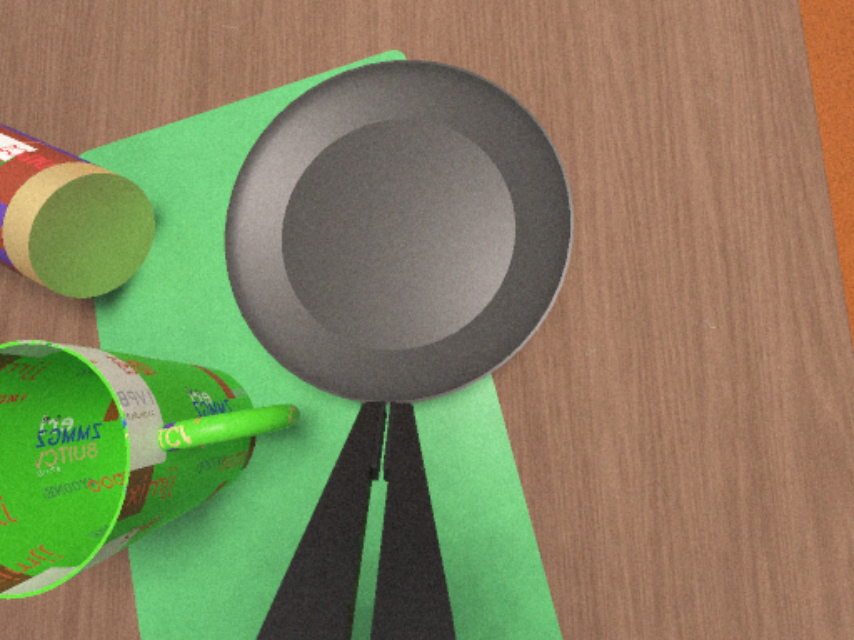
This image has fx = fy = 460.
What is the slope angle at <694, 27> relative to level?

0 deg.

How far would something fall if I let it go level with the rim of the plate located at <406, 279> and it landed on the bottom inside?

0.4 inches.

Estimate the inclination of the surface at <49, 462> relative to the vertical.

4 deg.

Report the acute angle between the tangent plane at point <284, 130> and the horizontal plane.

26 deg.

